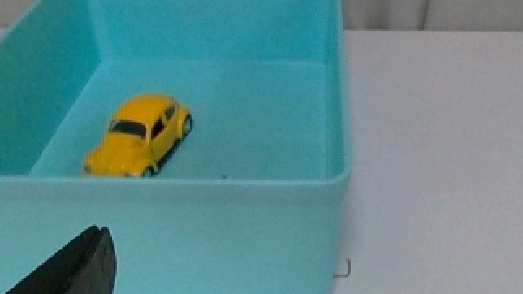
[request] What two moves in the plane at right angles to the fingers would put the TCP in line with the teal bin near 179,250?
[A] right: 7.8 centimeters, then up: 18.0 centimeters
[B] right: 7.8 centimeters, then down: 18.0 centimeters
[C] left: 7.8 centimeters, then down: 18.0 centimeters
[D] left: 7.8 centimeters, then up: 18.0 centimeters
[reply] C
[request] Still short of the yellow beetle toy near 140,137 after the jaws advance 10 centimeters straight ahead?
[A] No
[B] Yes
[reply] B
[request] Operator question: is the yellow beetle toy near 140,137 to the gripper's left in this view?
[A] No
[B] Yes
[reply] B
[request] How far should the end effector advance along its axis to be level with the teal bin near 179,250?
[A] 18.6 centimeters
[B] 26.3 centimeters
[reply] A
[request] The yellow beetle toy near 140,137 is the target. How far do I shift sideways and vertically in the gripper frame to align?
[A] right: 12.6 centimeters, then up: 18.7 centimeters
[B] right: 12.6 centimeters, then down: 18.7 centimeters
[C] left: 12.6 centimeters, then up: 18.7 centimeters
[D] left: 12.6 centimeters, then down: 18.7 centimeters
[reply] D
